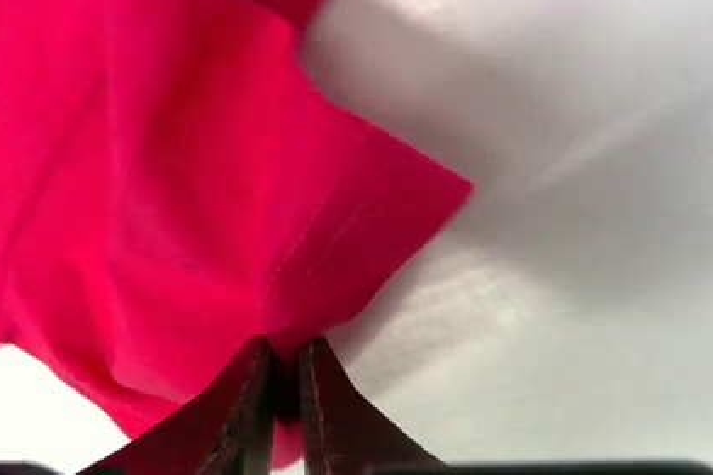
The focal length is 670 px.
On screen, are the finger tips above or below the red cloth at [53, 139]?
below
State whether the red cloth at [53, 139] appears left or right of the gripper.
left
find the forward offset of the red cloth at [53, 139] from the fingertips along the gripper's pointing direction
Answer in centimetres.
8.6cm
